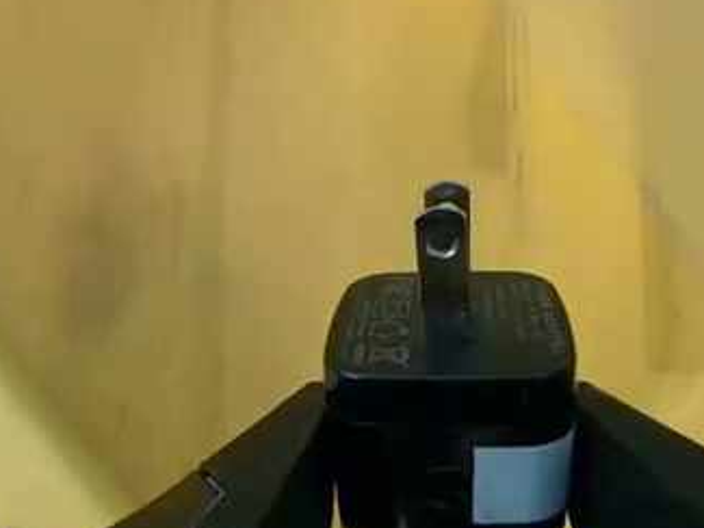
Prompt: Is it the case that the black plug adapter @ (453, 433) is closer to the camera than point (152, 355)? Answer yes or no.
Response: yes

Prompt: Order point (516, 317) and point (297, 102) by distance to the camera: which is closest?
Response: point (516, 317)

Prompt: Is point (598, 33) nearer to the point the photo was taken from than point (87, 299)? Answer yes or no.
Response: no

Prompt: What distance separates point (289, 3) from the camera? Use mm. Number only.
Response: 207

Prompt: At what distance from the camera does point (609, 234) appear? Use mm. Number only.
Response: 213

